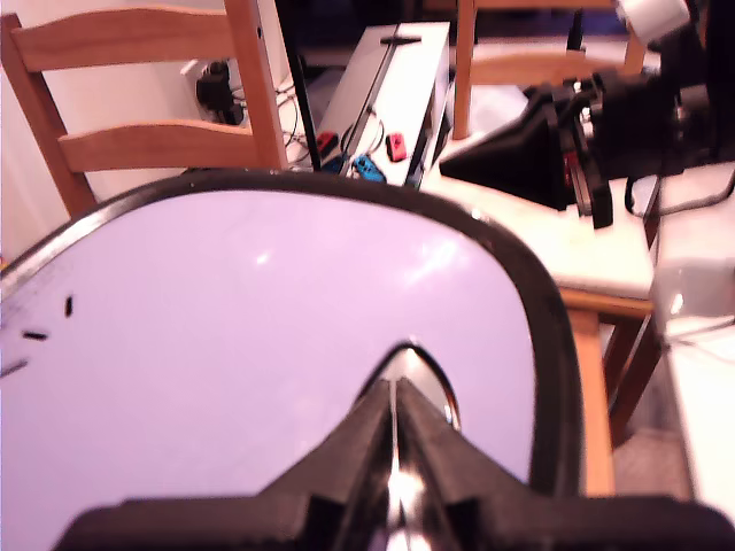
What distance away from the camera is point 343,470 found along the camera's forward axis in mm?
87

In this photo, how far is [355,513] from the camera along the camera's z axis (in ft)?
0.264

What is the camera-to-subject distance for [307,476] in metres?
0.085

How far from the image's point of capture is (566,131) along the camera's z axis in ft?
1.225

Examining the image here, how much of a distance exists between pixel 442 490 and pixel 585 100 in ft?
1.180

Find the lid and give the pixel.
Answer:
(265, 379)

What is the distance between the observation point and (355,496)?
0.081 metres

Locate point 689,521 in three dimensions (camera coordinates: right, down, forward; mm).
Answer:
(32, 25, 53)

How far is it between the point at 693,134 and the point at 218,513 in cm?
37.0

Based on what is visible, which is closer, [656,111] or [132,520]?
[132,520]

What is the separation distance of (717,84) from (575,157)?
89mm

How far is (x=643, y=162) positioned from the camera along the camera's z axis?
13.97 inches

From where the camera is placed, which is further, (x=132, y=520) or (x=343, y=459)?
(x=343, y=459)

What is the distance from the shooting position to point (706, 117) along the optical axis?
1.060 feet

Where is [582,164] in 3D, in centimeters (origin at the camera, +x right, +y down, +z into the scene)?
(14.4, -7.4, 35.7)

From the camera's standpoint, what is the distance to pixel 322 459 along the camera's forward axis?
90 millimetres

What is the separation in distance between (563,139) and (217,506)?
37.0cm

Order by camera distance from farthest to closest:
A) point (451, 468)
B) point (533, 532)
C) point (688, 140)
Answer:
1. point (688, 140)
2. point (451, 468)
3. point (533, 532)
